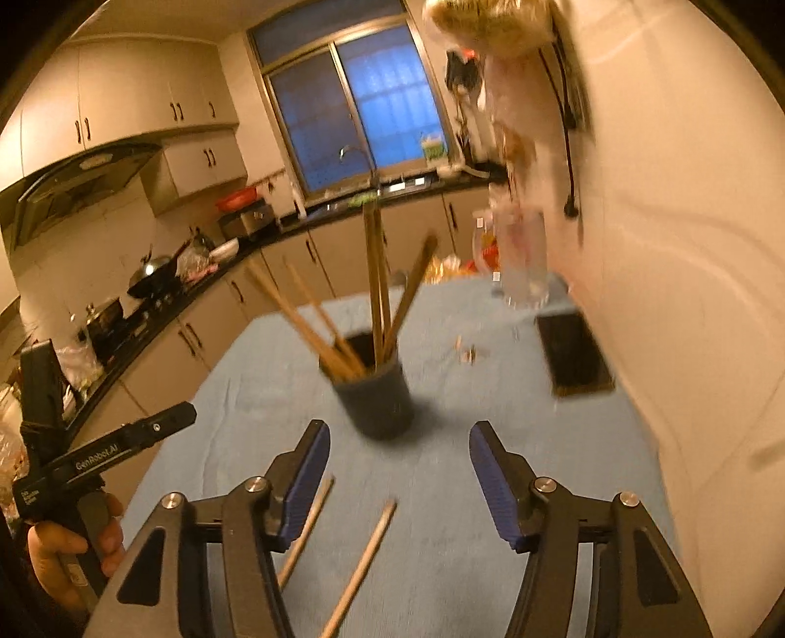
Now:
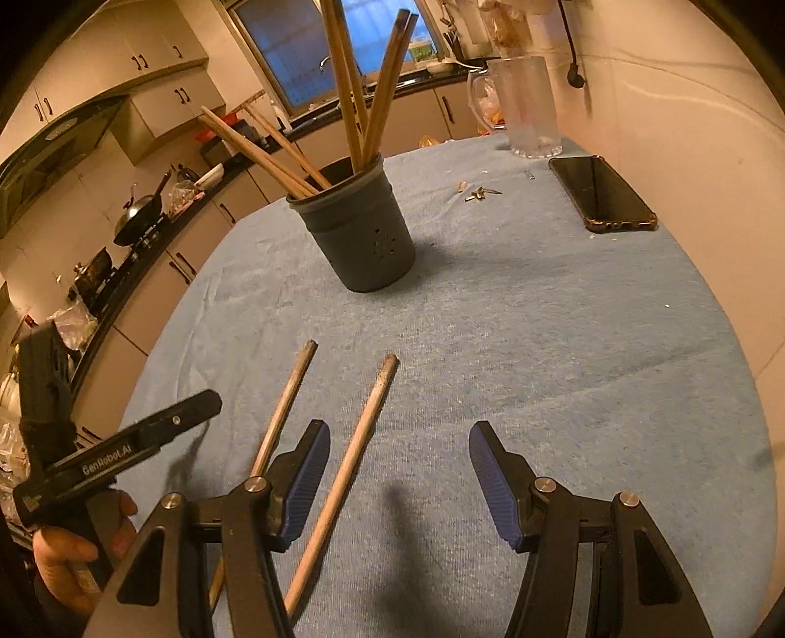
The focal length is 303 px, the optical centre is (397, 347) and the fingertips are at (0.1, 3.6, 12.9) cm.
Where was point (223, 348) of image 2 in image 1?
[247, 460]
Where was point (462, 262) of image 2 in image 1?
[450, 425]
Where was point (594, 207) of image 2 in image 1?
[563, 376]
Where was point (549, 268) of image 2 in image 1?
[517, 436]
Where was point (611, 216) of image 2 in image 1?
[574, 384]
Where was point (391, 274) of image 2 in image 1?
[394, 428]
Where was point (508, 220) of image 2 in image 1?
[491, 385]
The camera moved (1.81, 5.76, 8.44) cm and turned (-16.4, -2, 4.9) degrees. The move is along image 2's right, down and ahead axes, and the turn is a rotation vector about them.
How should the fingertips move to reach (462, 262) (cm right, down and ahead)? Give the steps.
Match in image 1: (450, 425)
Lens distortion: too large to triangulate
Depth by eye ≈ 23.8 cm
Right of the camera ≈ 5.3 cm
Down from the camera ≈ -6.9 cm
Offset = (right, down, depth) − fingertips = (5.3, -6.9, 23.8) − (0.1, 3.6, 12.9) = (5.2, -10.5, 10.9) cm
Between the fingers? no
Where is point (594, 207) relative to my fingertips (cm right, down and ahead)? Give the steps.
Match in image 1: (563, 376)
Lens distortion: too large to triangulate
Depth by eye ≈ 21.6 cm
Right of the camera ≈ 18.4 cm
Down from the camera ≈ -13.0 cm
Offset = (right, down, depth) − fingertips = (18.4, -13.0, 21.6) − (0.1, 3.6, 12.9) = (18.3, -16.6, 8.7) cm
Between the fingers? no
